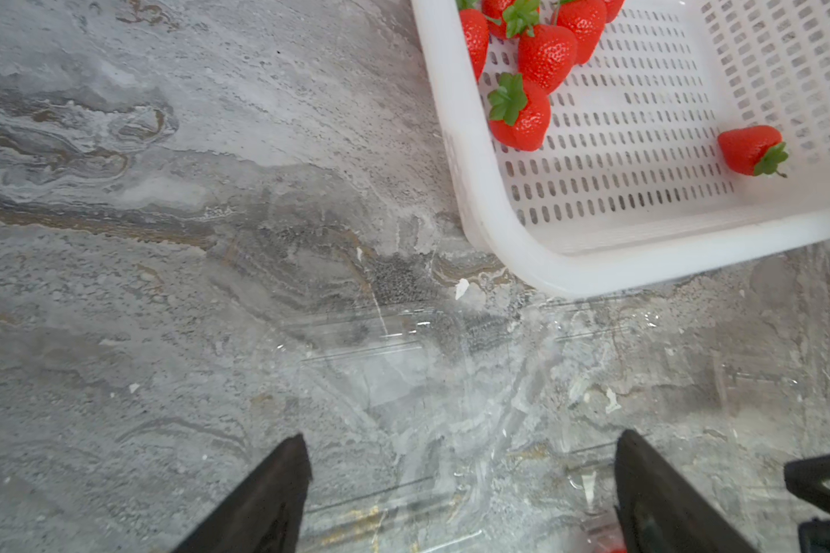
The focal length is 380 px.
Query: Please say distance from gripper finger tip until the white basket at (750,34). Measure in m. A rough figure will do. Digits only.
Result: 0.38
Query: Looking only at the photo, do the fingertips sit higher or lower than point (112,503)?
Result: higher
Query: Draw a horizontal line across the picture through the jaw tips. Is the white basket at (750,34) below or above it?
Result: above
